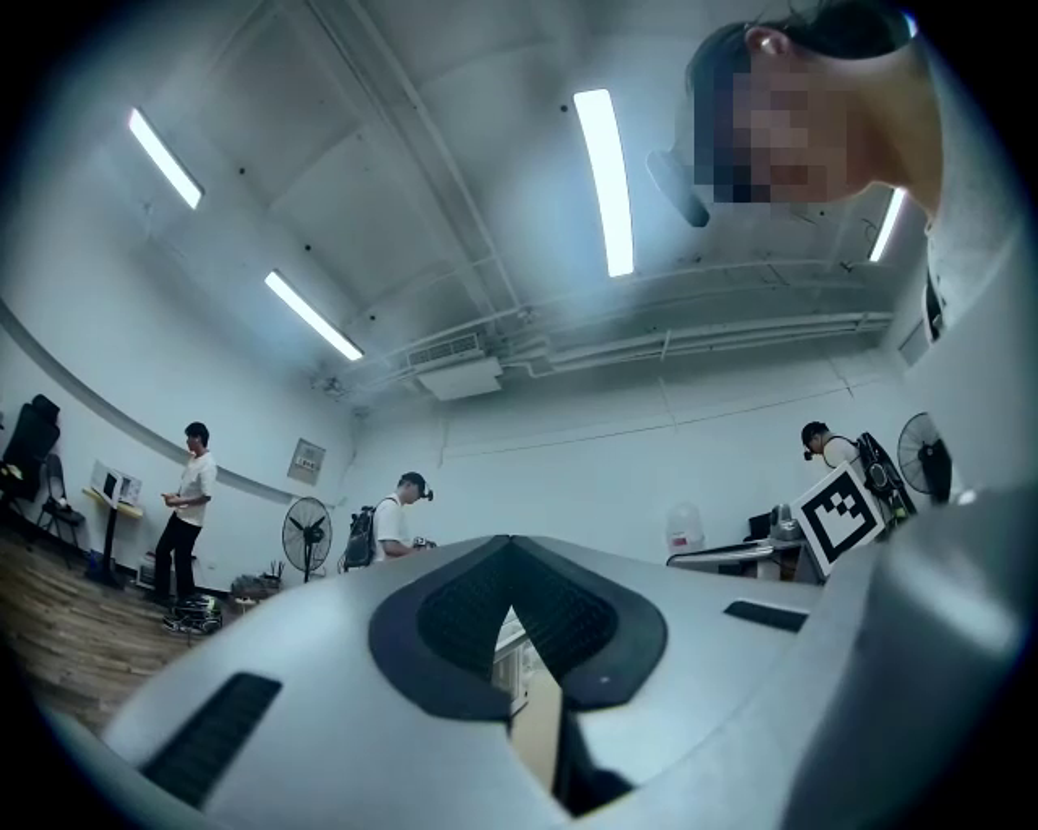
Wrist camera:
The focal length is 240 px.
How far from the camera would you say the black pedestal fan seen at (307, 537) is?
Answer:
~1.983 metres
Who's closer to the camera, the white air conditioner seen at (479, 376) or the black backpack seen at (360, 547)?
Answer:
The black backpack
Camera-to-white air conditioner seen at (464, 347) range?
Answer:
~2.408 metres
